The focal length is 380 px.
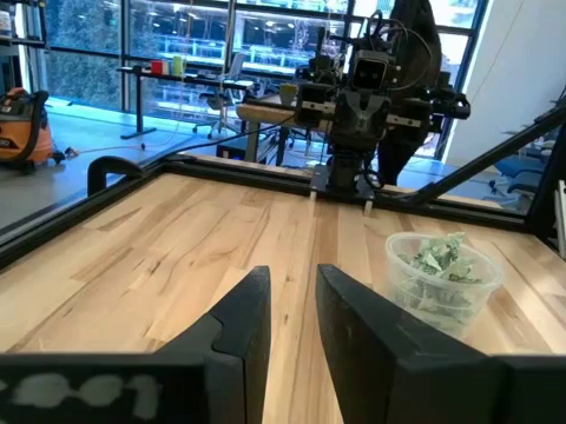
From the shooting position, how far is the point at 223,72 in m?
4.133

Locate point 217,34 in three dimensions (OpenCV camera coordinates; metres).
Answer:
(-0.712, -1.919, 4.103)

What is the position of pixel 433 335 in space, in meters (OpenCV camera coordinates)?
(0.026, 0.021, 0.067)

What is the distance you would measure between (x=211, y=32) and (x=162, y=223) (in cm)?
409.6

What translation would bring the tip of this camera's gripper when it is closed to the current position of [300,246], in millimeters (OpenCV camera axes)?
(19, 29, 435)

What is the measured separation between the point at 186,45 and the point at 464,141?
3102mm

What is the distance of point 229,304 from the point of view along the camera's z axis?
0.256 ft

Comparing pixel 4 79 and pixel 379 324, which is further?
pixel 4 79

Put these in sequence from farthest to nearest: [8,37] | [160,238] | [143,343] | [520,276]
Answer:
[8,37] → [520,276] → [160,238] → [143,343]

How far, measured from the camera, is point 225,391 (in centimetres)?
3.6

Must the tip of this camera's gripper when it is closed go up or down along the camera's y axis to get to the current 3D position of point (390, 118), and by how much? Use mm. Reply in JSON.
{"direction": "up", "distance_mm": 156}

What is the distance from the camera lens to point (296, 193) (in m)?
0.768

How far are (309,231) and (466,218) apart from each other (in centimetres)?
33.6

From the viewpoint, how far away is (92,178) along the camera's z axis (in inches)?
26.54

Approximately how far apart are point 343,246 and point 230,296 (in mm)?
494

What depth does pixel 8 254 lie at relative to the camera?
1.314 ft

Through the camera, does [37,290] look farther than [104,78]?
No

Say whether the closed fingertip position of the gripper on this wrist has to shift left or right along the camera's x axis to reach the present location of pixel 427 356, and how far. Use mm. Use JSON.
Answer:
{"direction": "right", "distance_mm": 18}

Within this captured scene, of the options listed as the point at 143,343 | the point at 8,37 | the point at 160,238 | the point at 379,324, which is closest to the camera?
the point at 379,324

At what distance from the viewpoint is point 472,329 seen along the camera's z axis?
415mm

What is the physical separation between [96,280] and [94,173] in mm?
340

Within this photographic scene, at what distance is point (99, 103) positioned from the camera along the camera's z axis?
4457 millimetres

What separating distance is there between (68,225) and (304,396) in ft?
1.260

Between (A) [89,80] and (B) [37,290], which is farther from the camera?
(A) [89,80]

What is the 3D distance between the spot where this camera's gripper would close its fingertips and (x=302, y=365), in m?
0.246

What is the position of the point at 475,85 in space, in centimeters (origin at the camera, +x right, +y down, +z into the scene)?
(186.4, -122.9, 380.1)

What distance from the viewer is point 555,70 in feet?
11.820
